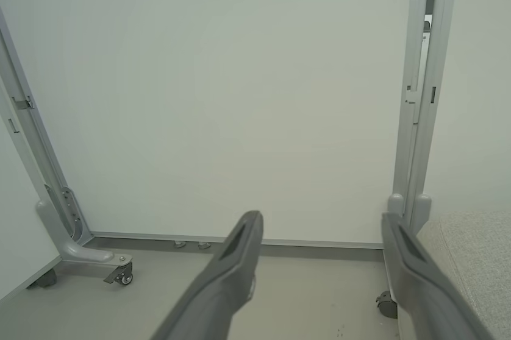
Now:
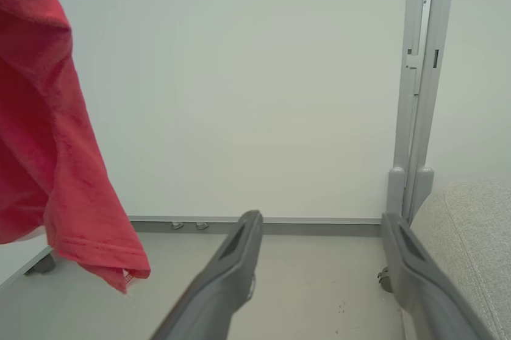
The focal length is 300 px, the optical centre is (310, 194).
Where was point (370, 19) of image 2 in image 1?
[372, 56]
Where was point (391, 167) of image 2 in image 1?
[390, 193]
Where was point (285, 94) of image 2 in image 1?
[291, 122]
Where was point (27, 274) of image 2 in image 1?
[29, 288]
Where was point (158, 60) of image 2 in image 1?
[173, 86]
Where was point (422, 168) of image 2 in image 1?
[420, 195]
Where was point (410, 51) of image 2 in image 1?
[409, 87]
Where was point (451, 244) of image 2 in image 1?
[446, 269]
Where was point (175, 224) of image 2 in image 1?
[178, 243]
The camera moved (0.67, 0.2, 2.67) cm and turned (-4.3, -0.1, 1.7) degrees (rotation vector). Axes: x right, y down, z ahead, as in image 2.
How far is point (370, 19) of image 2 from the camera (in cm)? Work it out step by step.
Same point in image 1: (372, 56)
Lens distortion: small
Corrected for the turn = (372, 56) rotated by (4.3, 0.1, -1.7) degrees = (370, 26)
Shift in y = 26 − 19 = 7 px, too small to triangulate
Estimated depth ≈ 59.5 cm
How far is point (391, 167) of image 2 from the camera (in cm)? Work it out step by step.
Same point in image 1: (390, 193)
Lens distortion: small
Corrected for the turn = (390, 193) rotated by (4.3, 0.1, -1.7) degrees = (390, 168)
Shift in x = 390 − 391 = -1 px, too small to triangulate
Estimated depth ≈ 75.1 cm
